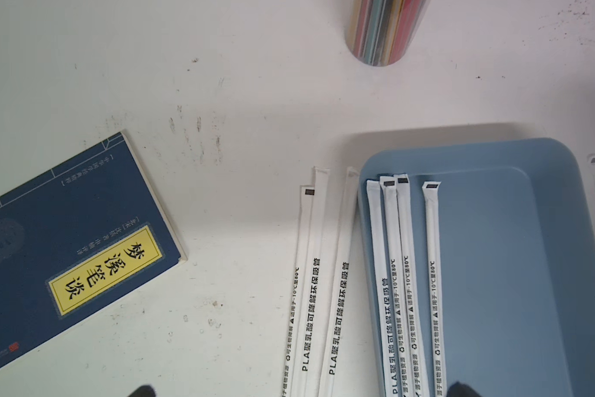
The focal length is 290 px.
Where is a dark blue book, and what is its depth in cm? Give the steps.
Location: (47, 254)
Edges: (11, 190), (81, 321)
Size in the image = √((81 - 11)² + (321 - 190)²) = 149 px
Actual size ≈ 13.2 cm
Distance = focal length · actual size / size in the image = 290 · 13.2 / 149 = 25.7 cm
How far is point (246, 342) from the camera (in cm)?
25.2
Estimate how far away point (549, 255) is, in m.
0.268
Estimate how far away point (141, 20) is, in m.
0.293
